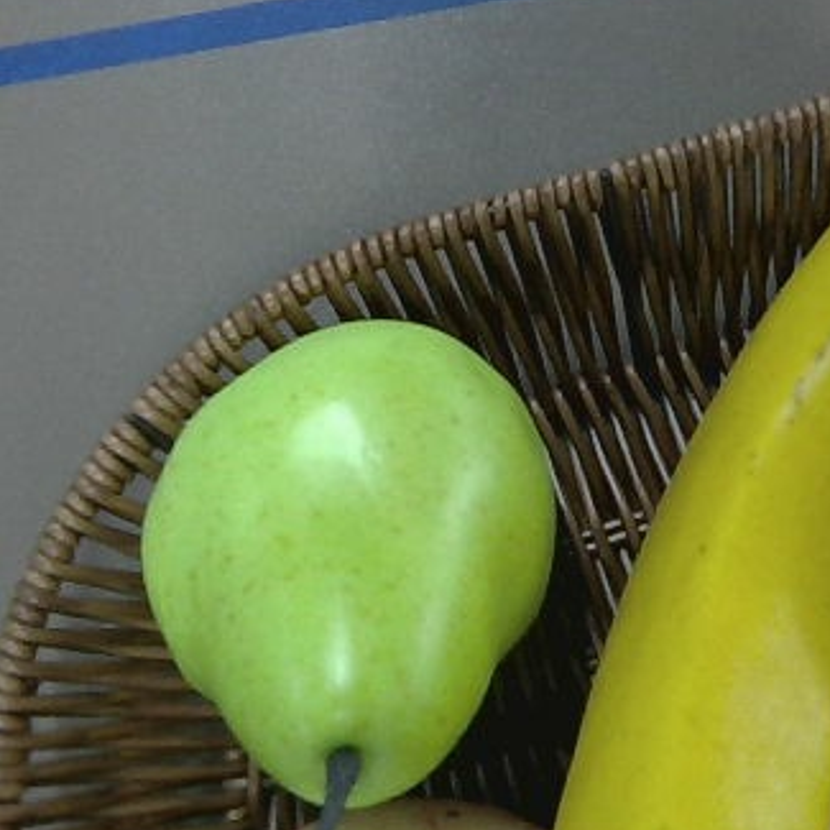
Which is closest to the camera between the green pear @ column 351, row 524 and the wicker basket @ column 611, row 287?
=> The green pear
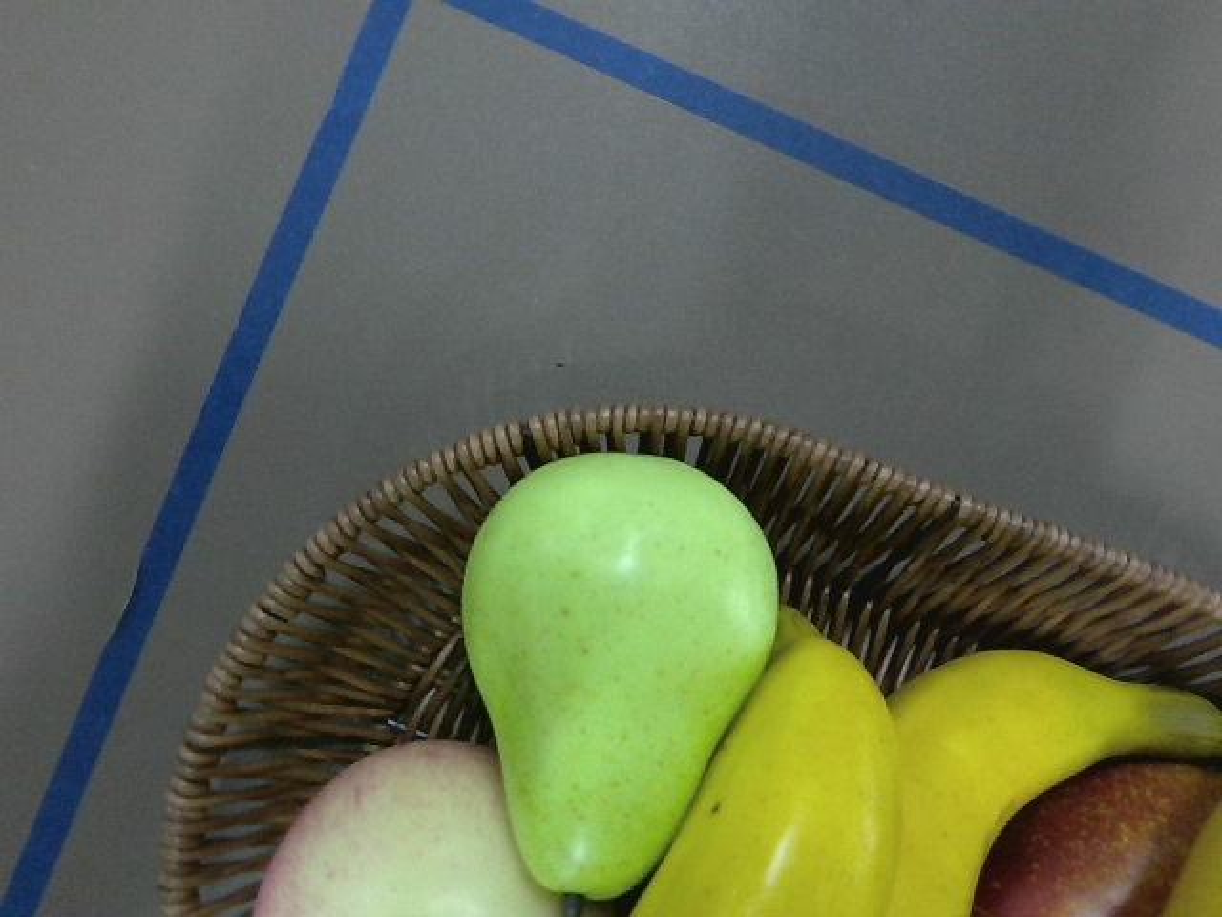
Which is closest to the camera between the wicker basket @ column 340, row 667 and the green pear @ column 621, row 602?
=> The green pear
